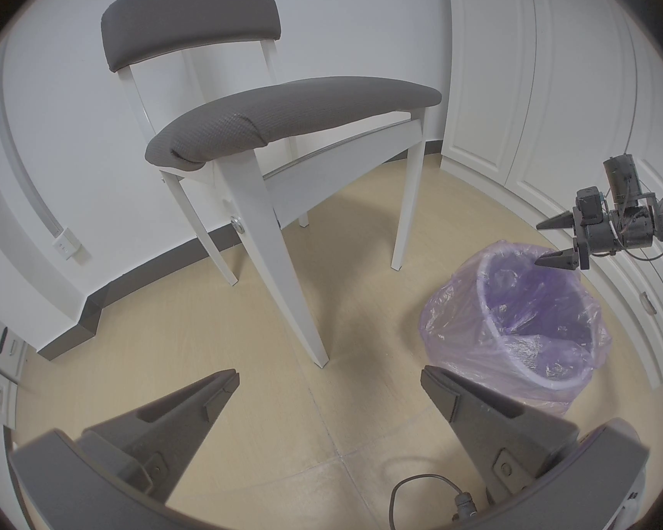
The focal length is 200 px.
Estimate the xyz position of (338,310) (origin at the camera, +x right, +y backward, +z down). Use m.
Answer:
(0.018, -0.493, 0.113)

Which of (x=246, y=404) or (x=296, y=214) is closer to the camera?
(x=296, y=214)

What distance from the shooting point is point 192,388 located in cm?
6.1

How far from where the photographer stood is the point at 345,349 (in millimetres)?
424

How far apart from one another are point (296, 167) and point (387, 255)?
50.5 cm

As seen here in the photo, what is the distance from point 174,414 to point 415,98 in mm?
315

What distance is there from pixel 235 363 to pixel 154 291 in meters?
0.495

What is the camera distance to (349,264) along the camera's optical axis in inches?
23.28

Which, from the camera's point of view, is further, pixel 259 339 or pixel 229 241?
pixel 229 241

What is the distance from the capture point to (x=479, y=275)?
0.235m

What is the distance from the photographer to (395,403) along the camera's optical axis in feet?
1.095

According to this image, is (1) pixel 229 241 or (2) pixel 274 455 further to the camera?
(1) pixel 229 241

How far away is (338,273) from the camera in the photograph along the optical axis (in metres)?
0.572

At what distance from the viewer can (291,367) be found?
0.404m

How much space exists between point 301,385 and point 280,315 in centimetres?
18.7

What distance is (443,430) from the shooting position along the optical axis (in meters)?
0.283

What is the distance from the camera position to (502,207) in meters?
0.745

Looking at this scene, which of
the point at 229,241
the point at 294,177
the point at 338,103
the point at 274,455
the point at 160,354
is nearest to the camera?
the point at 338,103

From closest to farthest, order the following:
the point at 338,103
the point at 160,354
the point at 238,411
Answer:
the point at 338,103 < the point at 238,411 < the point at 160,354

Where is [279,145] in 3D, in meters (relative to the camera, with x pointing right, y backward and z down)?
(-0.210, -0.740, -0.495)

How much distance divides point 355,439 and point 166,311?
2.156ft

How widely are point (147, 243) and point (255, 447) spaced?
27.74 inches

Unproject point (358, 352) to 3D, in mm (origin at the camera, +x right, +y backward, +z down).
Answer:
(60, -415, 193)
